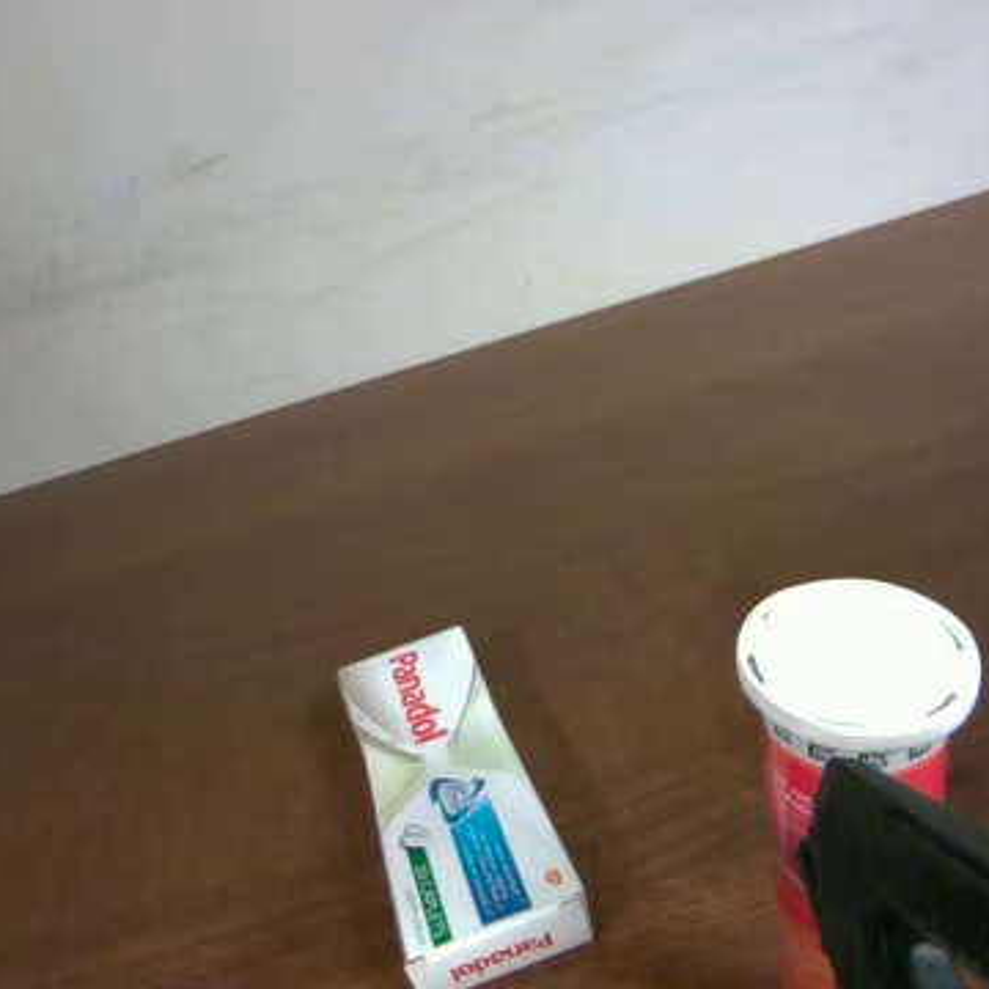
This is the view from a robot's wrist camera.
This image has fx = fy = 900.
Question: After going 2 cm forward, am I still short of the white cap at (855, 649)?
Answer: Yes.

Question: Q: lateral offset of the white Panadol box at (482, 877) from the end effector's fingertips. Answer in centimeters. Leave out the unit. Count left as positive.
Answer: -2.7

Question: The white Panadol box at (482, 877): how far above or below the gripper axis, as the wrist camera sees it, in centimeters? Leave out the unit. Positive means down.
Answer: 13.2

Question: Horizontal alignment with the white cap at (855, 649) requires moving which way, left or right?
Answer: right

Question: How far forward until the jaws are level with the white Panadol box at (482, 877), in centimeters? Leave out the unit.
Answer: 10.5

